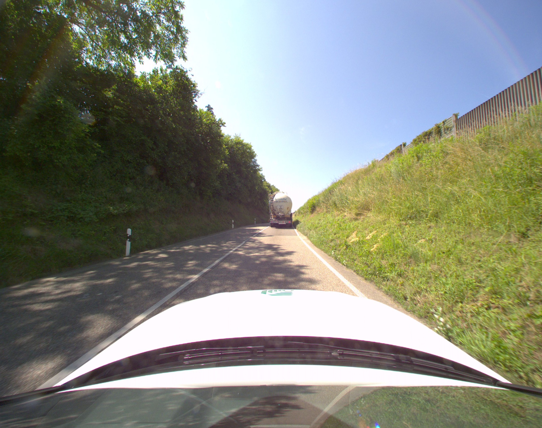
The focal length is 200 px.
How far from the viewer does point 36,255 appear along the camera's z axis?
5673mm

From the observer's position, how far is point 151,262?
6.41m

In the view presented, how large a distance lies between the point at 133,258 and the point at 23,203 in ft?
11.7

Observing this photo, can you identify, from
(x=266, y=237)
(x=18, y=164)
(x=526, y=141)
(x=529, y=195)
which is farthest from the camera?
(x=266, y=237)

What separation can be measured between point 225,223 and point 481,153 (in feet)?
66.9

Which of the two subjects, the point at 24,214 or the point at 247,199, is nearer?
the point at 24,214

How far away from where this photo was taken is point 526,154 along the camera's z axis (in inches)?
182

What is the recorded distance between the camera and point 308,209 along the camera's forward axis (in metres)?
22.5

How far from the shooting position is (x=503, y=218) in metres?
3.95

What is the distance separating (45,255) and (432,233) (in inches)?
414

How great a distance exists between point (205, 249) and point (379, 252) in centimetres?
662

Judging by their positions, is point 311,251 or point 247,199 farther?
point 247,199

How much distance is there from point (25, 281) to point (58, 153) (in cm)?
530

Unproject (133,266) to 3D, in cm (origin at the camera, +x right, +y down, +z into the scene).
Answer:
(-410, 155, 586)

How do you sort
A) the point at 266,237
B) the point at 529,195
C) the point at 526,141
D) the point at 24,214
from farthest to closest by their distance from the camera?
the point at 266,237 > the point at 24,214 > the point at 526,141 > the point at 529,195

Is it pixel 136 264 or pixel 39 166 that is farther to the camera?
pixel 39 166

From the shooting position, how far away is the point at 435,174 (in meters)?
6.60

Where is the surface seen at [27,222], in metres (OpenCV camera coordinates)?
(-7.52, 0.28, 6.16)

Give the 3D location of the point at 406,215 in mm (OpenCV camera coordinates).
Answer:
(4170, 87, 6414)

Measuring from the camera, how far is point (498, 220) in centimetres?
393

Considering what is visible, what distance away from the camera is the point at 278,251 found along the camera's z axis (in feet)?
26.3

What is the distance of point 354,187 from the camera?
1151cm

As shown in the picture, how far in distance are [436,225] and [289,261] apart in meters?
3.97
